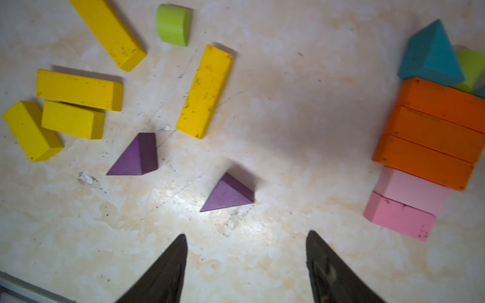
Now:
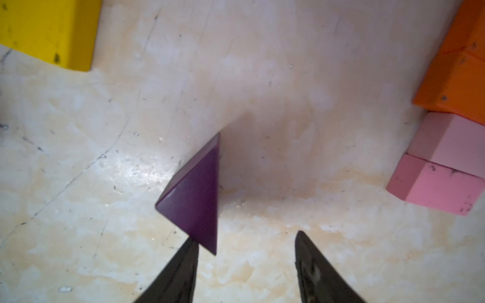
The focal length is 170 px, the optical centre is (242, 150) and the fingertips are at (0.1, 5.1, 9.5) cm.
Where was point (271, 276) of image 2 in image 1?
[284, 270]
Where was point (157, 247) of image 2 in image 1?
[216, 232]
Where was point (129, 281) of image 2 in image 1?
[197, 253]
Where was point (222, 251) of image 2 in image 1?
[252, 243]
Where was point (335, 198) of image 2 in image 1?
[326, 217]
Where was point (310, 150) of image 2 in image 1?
[307, 183]
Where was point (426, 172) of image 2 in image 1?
[383, 203]
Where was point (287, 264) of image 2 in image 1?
[295, 262]
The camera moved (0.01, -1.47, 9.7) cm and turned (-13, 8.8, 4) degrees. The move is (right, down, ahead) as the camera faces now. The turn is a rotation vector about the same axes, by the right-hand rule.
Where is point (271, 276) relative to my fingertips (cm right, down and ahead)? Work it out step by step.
Same point in image 1: (284, 270)
Lens distortion: small
With the camera's turn undone = (284, 270) rotated by (13, -8.8, -4) degrees = (260, 215)
Disparity in y = 215 − 276 = -61 px
Pixels from centre = 215 − 150 = 65 px
Depth = (focal length × move down − pixels from centre × move ahead) ÷ disparity = (170 × (-1.47) − 65 × 9.7) ÷ (-61) = (-249.9 − 630.5) ÷ (-61) = -880.4 ÷ (-61) = 14.4 cm
Right of the camera ≈ 2.5 cm
Down from the camera ≈ 10.0 cm
Offset = (right, down, depth) − fingertips = (2.5, 10.0, 14.4) − (0.1, 5.1, 9.5) = (2.4, 4.9, 4.9) cm
Between the fingers? no
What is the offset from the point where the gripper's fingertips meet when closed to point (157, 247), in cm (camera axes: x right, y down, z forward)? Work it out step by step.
Same point in image 1: (216, 232)
Lens distortion: small
With the camera's turn undone = (216, 232) rotated by (13, -8.8, -4) degrees = (196, 193)
Disparity in y = 193 − 247 = -54 px
Pixels from centre = 193 − 150 = 43 px
Depth = (focal length × move down − pixels from centre × move ahead) ÷ disparity = (170 × (-1.47) − 43 × 9.7) ÷ (-54) = (-249.9 − 417.1) ÷ (-54) = -667 ÷ (-54) = 12.4 cm
Right of the camera ≈ -6.2 cm
Down from the camera ≈ 6.6 cm
Offset = (right, down, depth) − fingertips = (-6.2, 6.6, 12.4) − (0.1, 5.1, 9.5) = (-6.3, 1.5, 2.9) cm
Between the fingers? no
